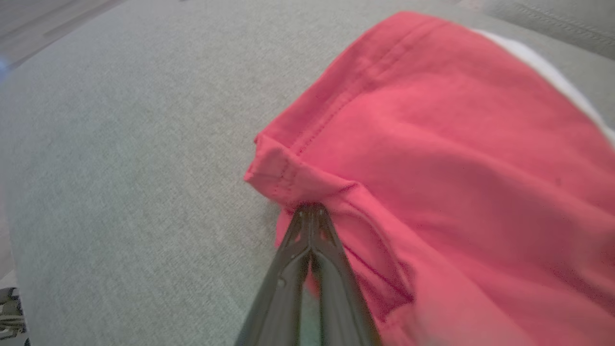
the point at [236, 298] vs the point at [365, 238] closest: point at [365, 238]
farther item, the point at [371, 131] vs the point at [315, 18]: point at [315, 18]
real distance the point at [396, 191] to the point at [328, 83] (cm): 5.7
Euclidean distance the point at [315, 18] to the point at [91, 119] (cm): 24.1
the point at [396, 191] depth (cm): 9.0
sensor-to-point at [91, 119] distance (cm): 21.4
the point at [328, 83] observed depth (cm): 10.7
